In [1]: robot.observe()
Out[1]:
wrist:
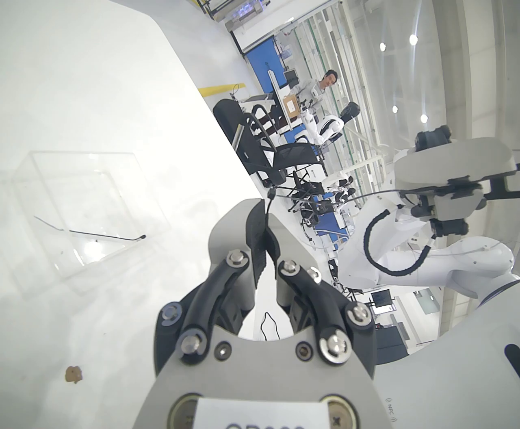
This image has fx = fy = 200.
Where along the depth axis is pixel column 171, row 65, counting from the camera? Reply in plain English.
Measured from the camera, pixel column 171, row 65 is 42.7 cm away.
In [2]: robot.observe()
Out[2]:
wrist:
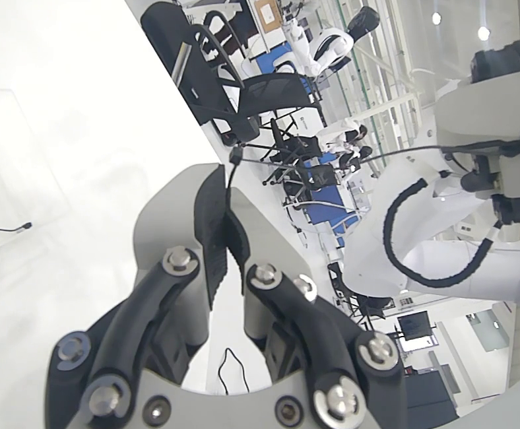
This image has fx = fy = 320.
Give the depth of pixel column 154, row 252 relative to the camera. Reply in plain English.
From the viewpoint of this photo, pixel column 154, row 252 is 9.5 cm away.
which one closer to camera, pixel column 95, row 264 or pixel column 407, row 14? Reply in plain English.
Of pixel column 95, row 264 and pixel column 407, row 14, the one in front from the camera's view is pixel column 95, row 264.
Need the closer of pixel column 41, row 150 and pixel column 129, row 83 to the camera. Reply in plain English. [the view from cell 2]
Of pixel column 41, row 150 and pixel column 129, row 83, the shallower in depth is pixel column 41, row 150.
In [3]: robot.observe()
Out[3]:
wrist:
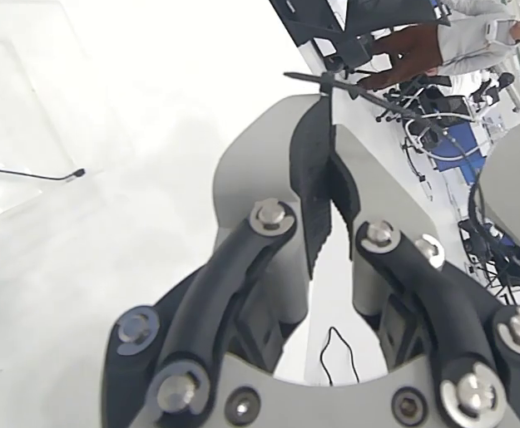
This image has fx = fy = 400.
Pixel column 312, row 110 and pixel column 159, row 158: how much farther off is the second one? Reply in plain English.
Depth-wise, pixel column 159, row 158 exceeds pixel column 312, row 110 by 19.3 cm.
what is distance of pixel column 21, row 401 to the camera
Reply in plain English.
The distance between the lens and pixel column 21, row 401 is 20.2 cm.
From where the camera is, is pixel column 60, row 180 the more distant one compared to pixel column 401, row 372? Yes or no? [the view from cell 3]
yes
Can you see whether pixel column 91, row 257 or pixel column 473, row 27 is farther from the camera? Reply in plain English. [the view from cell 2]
Of the two, pixel column 91, row 257 and pixel column 473, row 27, the farther is pixel column 473, row 27.
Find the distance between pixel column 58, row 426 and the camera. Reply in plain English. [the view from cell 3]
The distance from the camera to pixel column 58, row 426 is 21.2 cm.
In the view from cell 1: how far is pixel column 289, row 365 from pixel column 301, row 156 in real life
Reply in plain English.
Pixel column 301, row 156 and pixel column 289, row 365 are 128.5 cm apart.
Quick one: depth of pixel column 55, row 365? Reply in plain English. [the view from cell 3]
Relative to the camera, pixel column 55, row 365 sits at a depth of 21.6 cm.
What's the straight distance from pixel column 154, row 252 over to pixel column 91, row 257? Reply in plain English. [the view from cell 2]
The straight-line distance between pixel column 154, row 252 and pixel column 91, row 257 is 20.2 cm.
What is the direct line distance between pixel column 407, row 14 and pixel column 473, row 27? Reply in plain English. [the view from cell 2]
Pixel column 407, row 14 and pixel column 473, row 27 are 92.2 cm apart.
